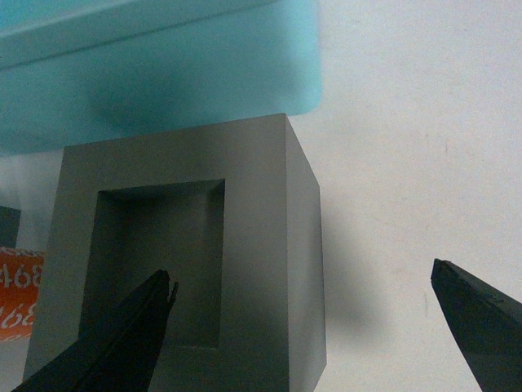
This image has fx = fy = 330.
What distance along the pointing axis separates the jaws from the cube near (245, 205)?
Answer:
0.8 cm
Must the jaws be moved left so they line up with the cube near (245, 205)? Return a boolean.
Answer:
true
